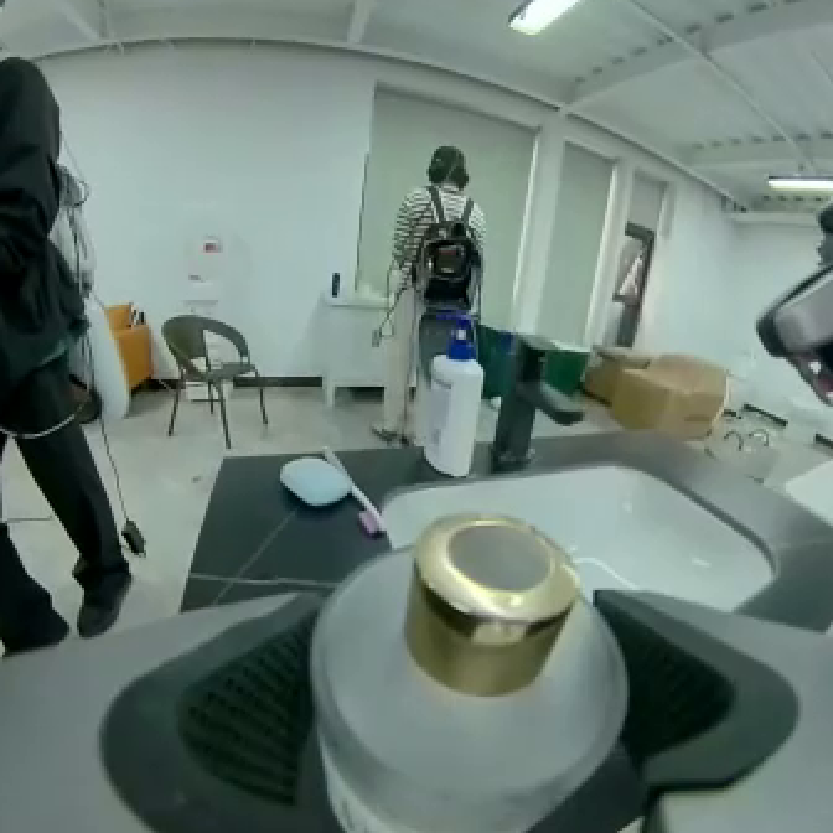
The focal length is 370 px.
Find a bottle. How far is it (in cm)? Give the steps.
Pixel: (452, 378)
Opposite edges: (445, 472), (463, 331)
Span in pixels = sqrt((463 - 445)^2 + (472 - 331)^2) = 142 px
True span: about 17.6 cm
Depth = focal length * true span / span in pixels = 370 * 17.6 / 142 = 45.9 cm
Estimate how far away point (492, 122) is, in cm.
275.4
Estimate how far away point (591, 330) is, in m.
3.884
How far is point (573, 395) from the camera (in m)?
3.485
